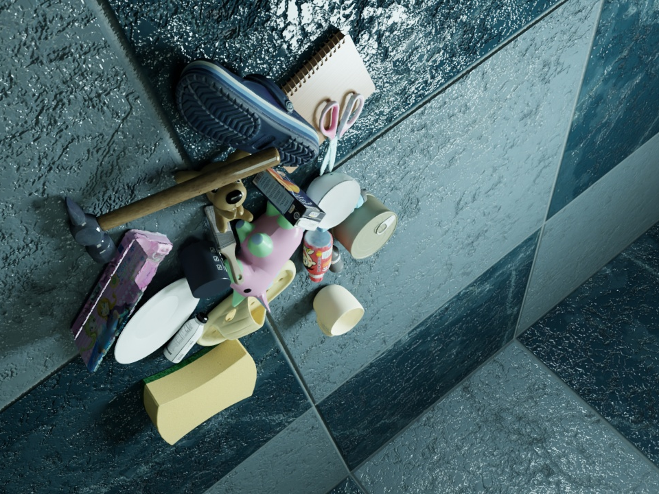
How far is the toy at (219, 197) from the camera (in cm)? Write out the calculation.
Edge pixels: (175, 181), (250, 155)
True span ≈ 12.6 cm
Span in pixels = sqrt((250 - 175)^2 + (181 - 155)^2) = 79 px
Focal length ≈ 630 px
Depth = focal length * true span / span in pixels = 630 * 12.6 / 79 = 100.5 cm
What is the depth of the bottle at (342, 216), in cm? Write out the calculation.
Edge pixels: (318, 226), (361, 191)
True span ≈ 11.3 cm
Span in pixels = sqrt((361 - 318)^2 + (226 - 191)^2) = 55 px
Depth = focal length * true span / span in pixels = 630 * 11.3 / 55 = 129.4 cm
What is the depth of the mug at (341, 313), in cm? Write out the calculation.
Edge pixels: (319, 290), (351, 329)
True span ≈ 12.1 cm
Span in pixels = sqrt((351 - 319)^2 + (329 - 290)^2) = 50 px
Depth = focal length * true span / span in pixels = 630 * 12.1 / 50 = 152.5 cm
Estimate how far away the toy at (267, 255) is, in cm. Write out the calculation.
Edge pixels: (277, 210), (232, 304)
True span ≈ 19.6 cm
Span in pixels = sqrt((277 - 232)^2 + (304 - 210)^2) = 104 px
Depth = focal length * true span / span in pixels = 630 * 19.6 / 104 = 118.7 cm
